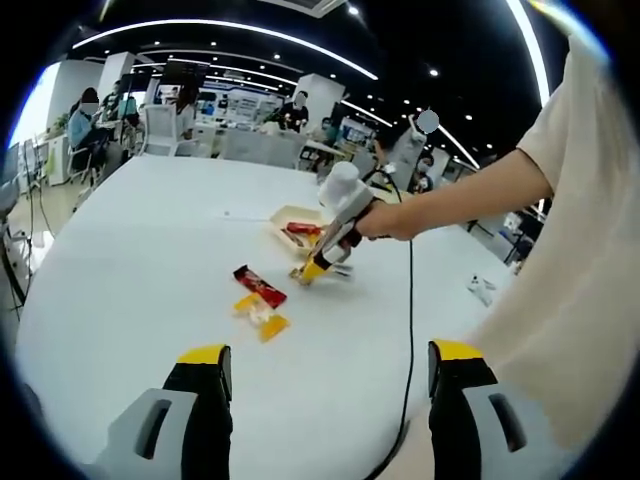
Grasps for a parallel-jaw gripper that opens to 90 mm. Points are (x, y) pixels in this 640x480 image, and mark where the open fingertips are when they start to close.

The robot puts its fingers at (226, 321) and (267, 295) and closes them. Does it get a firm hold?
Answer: Yes

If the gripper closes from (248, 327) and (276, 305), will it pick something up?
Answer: Yes

